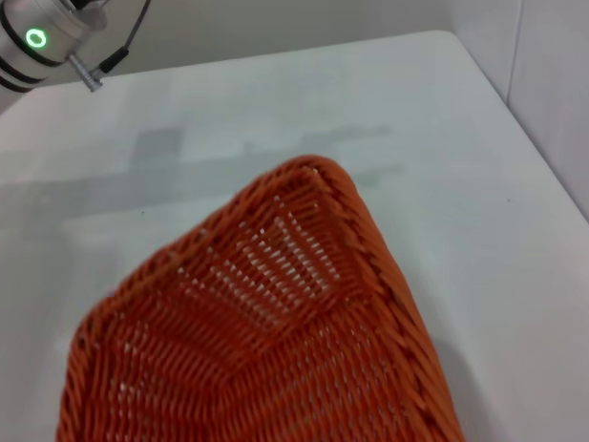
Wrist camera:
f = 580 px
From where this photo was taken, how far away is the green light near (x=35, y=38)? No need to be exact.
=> 45 cm
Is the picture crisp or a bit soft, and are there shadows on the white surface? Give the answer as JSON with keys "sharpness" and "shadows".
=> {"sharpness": "a bit soft", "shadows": true}
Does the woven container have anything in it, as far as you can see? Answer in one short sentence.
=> No, the part of it that's in view looks empty.
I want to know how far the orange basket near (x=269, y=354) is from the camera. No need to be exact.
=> 42 cm
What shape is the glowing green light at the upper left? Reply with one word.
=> Ring
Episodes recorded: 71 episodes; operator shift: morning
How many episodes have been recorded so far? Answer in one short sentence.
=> So far, 71 episodes have been recorded.
